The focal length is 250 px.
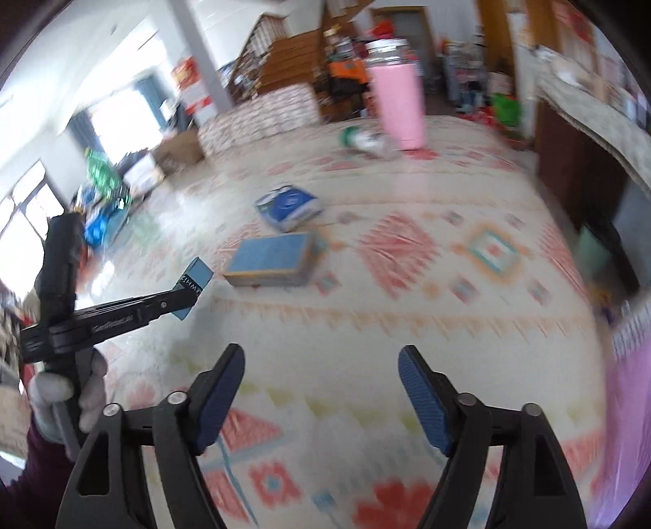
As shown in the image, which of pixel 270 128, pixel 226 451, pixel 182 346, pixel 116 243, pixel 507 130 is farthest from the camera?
pixel 507 130

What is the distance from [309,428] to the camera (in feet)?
0.461

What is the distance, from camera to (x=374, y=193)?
282mm

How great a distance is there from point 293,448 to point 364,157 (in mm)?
381

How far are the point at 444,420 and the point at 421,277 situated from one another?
0.471ft

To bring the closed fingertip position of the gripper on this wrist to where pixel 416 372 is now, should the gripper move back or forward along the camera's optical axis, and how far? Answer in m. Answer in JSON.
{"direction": "back", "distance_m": 0.041}

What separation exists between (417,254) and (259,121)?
674 mm

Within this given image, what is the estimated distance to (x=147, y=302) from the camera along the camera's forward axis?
15.7 centimetres

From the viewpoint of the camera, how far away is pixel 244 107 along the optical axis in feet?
1.976

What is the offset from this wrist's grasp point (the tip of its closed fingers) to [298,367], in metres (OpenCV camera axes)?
(-0.017, 0.026, 0.043)

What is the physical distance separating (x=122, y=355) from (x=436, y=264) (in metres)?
0.367

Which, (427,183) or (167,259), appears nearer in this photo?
(427,183)

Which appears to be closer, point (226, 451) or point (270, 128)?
point (226, 451)

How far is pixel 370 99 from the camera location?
6.402 feet

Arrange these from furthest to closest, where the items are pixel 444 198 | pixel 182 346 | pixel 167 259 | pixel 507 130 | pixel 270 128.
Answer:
1. pixel 507 130
2. pixel 270 128
3. pixel 167 259
4. pixel 444 198
5. pixel 182 346

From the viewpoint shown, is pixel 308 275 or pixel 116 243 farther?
pixel 116 243

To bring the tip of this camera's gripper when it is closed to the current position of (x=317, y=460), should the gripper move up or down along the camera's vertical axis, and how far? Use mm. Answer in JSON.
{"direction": "down", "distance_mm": 75}

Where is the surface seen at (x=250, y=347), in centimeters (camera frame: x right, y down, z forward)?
(-5.7, 5.5, 19.3)

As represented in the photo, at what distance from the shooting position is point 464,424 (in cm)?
5.7

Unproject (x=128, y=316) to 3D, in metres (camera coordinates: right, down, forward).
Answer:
(-0.132, 0.025, 0.134)

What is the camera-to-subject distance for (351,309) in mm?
191

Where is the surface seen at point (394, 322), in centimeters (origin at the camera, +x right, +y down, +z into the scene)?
(5.3, 3.0, 17.3)

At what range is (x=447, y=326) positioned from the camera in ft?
0.518

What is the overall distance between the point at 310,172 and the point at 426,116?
0.330 metres

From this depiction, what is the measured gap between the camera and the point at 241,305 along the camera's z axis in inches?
8.91

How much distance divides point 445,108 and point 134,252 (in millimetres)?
3725

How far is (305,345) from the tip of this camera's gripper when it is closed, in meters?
0.055
